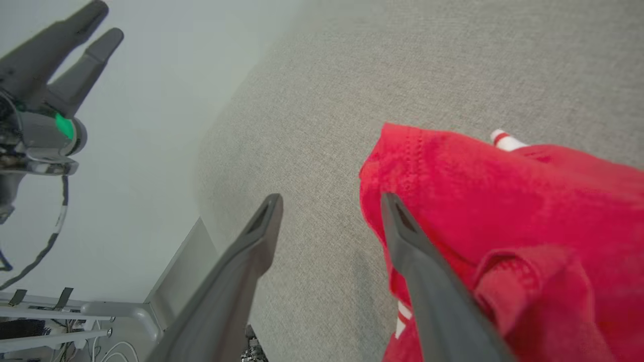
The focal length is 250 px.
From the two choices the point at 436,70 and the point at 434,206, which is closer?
the point at 434,206

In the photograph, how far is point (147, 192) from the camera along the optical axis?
69.8 centimetres

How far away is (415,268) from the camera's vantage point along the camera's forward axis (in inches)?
2.91

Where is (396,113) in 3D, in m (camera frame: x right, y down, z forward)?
(0.062, -0.054, 0.204)

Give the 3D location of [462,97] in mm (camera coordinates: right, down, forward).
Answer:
(102, -59, 176)

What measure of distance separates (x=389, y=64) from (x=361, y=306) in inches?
8.21

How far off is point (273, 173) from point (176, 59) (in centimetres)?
58.1

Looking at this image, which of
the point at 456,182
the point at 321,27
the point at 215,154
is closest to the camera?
the point at 456,182

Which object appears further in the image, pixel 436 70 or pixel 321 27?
pixel 321 27

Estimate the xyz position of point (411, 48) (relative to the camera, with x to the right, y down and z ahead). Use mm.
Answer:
(84, -120, 225)

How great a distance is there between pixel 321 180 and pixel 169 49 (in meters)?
0.655

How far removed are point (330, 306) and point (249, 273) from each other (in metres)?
0.129

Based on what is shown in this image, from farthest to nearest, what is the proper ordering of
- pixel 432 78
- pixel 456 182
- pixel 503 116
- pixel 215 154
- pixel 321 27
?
pixel 215 154 → pixel 321 27 → pixel 432 78 → pixel 503 116 → pixel 456 182

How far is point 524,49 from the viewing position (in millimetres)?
165

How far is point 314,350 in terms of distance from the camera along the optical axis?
17.8 centimetres

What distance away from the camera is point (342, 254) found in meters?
0.186

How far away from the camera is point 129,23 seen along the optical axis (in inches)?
22.17

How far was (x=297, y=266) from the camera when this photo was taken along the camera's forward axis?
21.1 cm

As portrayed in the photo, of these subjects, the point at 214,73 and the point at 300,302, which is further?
the point at 214,73

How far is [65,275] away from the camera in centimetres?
64.3

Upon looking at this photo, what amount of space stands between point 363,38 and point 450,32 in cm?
9.7

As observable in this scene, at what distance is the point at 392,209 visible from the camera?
3.77 inches

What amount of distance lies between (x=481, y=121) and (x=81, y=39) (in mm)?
275
